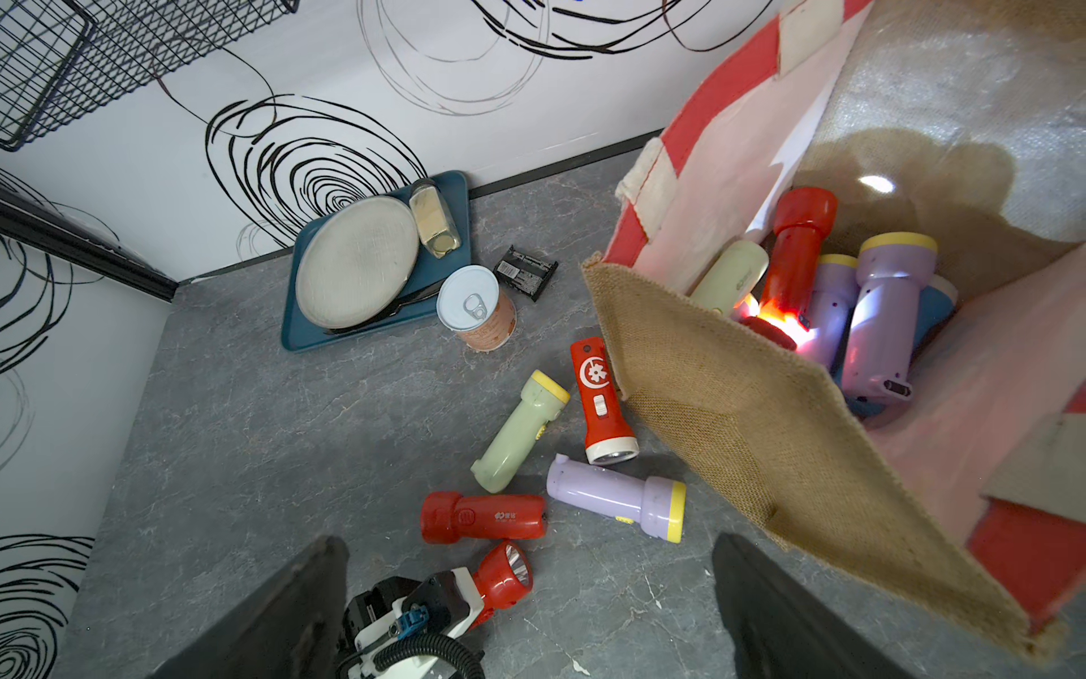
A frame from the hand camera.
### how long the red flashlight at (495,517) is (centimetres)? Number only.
12.2

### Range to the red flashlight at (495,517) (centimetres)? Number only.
35.2

